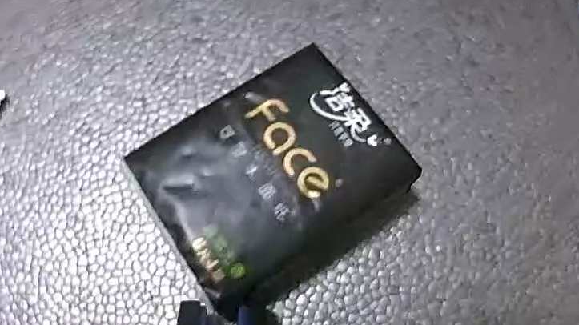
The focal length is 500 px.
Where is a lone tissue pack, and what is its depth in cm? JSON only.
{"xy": [273, 170], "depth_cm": 12.2}
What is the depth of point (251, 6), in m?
0.164
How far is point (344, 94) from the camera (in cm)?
12.8
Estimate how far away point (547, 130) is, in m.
0.138
